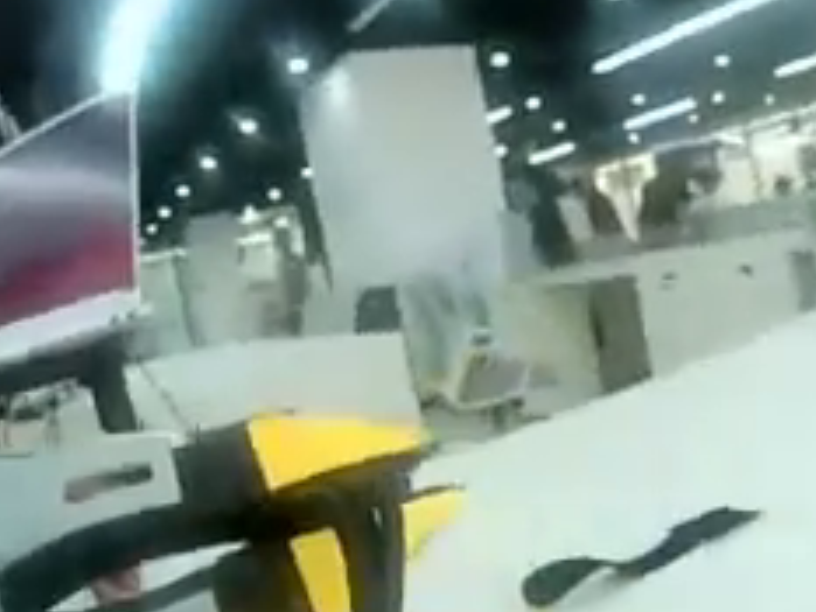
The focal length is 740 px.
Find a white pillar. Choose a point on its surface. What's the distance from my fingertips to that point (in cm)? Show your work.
Where the fingertips would meet: at (470, 583), depth: about 12.8 cm
White pillar: at (408, 176), depth: about 466.1 cm
Ahead = object depth - fingertip depth = 466.1 - 12.8 = 453.3 cm
Right of the fingertips: about -1.8 cm
Down from the fingertips: about -72.1 cm
Straight-line distance = sqrt(ahead^2 + right^2 + down^2) = sqrt(453.3^2 + (-1.8)^2 + (-72.1)^2) = 459.0 cm
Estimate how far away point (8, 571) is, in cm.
16.0
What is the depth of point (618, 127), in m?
4.915
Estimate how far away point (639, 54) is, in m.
4.871
